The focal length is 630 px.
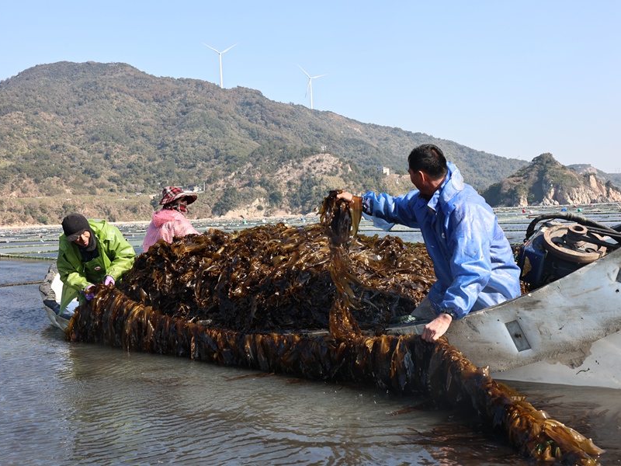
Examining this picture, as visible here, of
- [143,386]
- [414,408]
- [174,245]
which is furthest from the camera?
[174,245]

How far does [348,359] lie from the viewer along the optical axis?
5.29m

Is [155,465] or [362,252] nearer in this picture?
[155,465]

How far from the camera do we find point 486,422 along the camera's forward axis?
4.16 meters

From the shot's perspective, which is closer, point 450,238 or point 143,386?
point 450,238

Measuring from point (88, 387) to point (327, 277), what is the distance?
8.21 ft

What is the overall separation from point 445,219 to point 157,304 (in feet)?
13.2

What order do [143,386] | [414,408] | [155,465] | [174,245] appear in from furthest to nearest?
1. [174,245]
2. [143,386]
3. [414,408]
4. [155,465]

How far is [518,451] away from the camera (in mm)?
3784

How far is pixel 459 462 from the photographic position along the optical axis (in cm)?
377

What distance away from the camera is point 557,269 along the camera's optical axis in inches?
204

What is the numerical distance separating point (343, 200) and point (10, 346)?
534 cm

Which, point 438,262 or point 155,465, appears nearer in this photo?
point 155,465

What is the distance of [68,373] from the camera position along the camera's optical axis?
6.54 m

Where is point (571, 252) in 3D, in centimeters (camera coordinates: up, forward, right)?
(-15, 502, 209)

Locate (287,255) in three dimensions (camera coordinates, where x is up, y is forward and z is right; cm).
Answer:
(-24, 672, -24)

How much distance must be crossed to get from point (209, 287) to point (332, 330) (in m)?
2.02

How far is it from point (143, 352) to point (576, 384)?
458cm

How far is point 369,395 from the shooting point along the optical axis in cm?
513

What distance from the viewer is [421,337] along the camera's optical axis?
4.62 metres

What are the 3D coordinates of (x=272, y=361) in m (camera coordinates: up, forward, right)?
(-1.20, 5.86, -0.36)

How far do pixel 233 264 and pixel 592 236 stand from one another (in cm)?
364

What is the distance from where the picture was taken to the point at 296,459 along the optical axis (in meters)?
3.98
